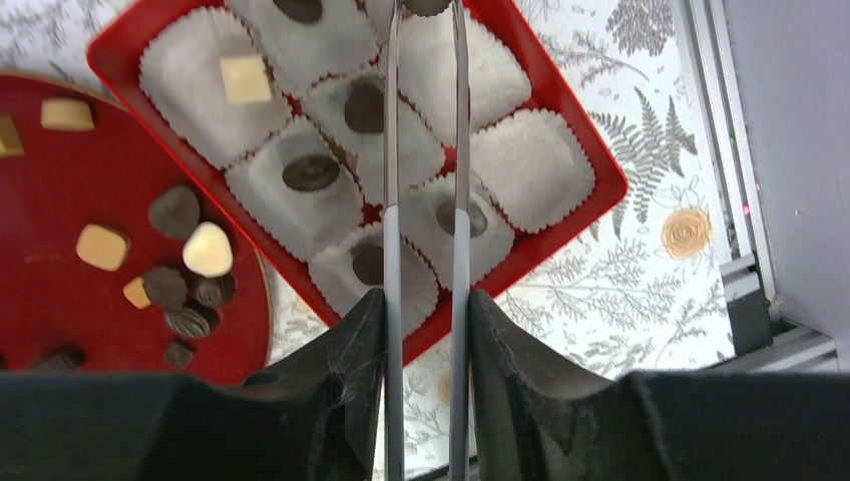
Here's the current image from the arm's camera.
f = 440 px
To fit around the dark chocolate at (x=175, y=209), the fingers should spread 3.3 cm.
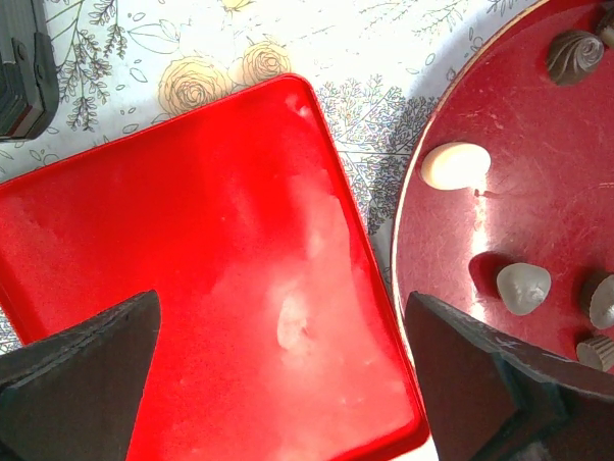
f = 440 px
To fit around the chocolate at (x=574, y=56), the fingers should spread 2.6 cm.
